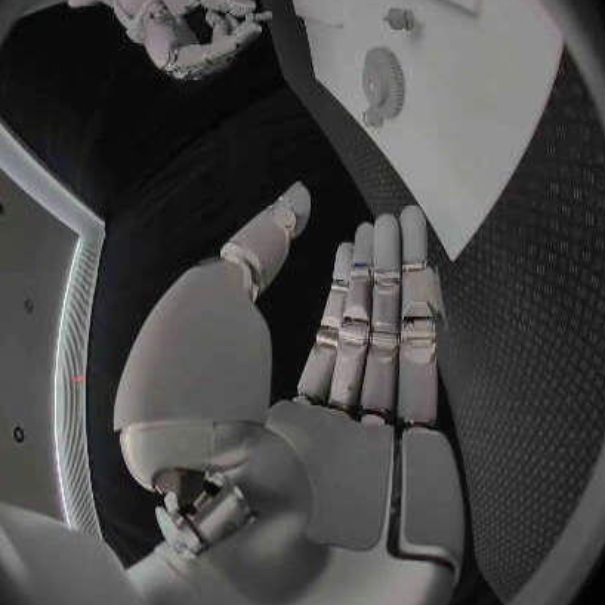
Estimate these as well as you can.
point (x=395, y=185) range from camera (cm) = 24.1
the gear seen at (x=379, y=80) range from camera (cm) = 14.0
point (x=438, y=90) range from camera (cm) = 10.1
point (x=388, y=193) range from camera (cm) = 27.2
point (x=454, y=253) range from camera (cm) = 16.8
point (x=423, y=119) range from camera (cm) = 13.2
